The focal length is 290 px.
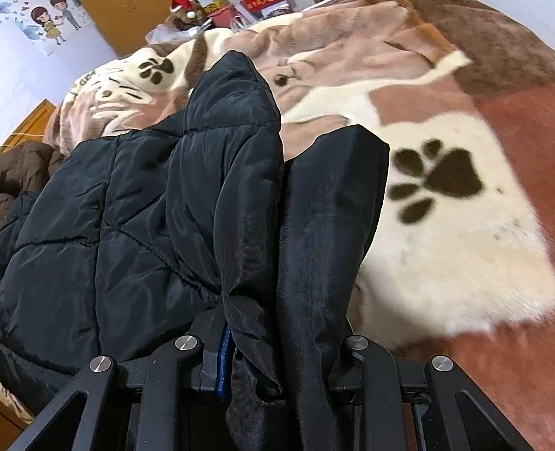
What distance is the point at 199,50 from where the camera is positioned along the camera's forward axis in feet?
2.430

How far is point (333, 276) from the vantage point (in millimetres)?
94

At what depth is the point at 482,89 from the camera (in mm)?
294

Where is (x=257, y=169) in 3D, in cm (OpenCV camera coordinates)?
(-0.8, -2.3, 11.7)

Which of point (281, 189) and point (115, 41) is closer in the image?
point (281, 189)

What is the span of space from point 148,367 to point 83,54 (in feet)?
8.489

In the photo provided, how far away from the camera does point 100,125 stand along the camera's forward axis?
667 millimetres

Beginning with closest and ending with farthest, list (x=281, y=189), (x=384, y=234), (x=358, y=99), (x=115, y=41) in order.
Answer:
1. (x=281, y=189)
2. (x=384, y=234)
3. (x=358, y=99)
4. (x=115, y=41)

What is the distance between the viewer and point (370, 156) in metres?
0.112

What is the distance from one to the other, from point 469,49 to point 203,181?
0.495 meters

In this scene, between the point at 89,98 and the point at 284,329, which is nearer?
the point at 284,329

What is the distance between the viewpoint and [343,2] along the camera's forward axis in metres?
0.726

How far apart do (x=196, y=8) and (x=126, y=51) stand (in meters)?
0.797

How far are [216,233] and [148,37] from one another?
2273 millimetres

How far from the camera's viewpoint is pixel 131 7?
160.5cm

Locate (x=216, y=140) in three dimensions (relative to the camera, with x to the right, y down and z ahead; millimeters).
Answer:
(-31, -43, 137)

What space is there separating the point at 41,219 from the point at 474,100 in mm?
483

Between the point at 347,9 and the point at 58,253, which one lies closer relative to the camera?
the point at 58,253

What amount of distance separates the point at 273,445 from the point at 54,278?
14.6cm

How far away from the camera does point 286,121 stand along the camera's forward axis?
47.3 cm

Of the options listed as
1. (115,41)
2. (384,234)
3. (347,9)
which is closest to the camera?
(384,234)

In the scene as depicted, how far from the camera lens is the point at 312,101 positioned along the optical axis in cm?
47.6

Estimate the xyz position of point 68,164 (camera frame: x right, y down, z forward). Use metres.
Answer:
(-0.179, -0.051, 0.194)
